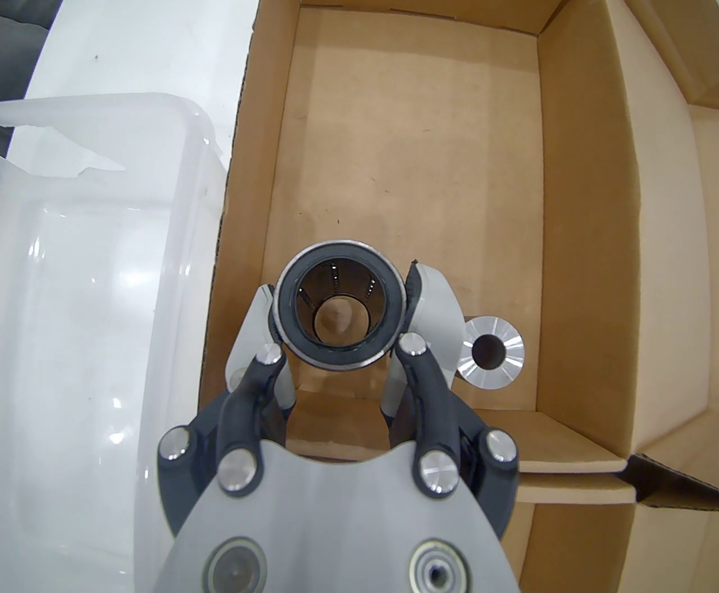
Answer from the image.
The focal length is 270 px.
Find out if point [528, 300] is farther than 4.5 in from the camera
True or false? True.
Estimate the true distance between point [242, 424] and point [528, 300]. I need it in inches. 7.8 in.
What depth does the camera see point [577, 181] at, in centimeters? 16.6 cm.
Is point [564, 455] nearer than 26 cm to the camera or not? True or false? True.
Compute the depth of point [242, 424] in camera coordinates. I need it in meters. 0.067 m.
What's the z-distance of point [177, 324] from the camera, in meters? 0.094 m.
